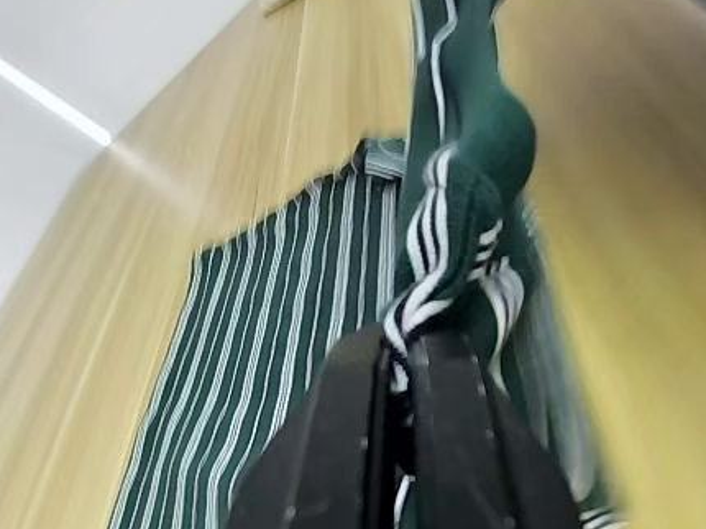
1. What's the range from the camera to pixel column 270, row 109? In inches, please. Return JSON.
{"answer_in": 21.1}
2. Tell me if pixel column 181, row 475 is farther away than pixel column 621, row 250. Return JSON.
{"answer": true}
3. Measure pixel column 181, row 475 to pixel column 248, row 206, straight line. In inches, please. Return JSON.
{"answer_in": 8.9}
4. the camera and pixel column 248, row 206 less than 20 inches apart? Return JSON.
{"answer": true}
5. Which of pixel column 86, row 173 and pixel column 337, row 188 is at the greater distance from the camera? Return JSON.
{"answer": "pixel column 86, row 173"}
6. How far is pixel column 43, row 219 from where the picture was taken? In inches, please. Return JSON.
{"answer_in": 35.8}
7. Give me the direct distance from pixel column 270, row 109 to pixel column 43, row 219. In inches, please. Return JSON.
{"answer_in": 23.2}
